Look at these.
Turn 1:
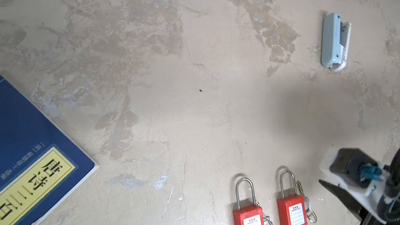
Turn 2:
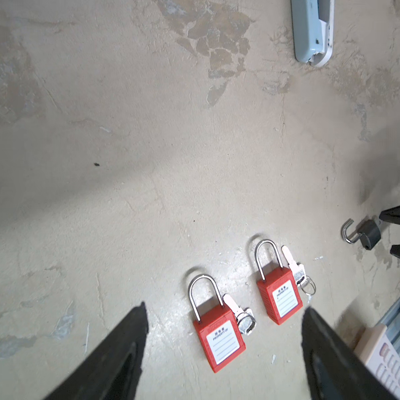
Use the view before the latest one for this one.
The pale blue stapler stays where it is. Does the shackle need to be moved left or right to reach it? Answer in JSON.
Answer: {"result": "right"}
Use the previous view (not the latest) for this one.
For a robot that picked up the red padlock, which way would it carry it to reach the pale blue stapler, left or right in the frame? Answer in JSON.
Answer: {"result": "right"}
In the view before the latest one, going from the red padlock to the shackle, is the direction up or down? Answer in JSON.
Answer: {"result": "up"}
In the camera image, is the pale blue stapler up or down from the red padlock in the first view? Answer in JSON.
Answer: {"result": "up"}
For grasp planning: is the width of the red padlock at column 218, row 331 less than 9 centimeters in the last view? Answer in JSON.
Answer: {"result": true}
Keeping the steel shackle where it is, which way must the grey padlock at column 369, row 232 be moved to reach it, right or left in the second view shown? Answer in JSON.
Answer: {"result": "left"}
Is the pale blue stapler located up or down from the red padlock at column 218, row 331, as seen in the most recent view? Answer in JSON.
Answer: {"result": "up"}
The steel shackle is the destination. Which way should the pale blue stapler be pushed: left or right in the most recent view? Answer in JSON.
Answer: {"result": "left"}
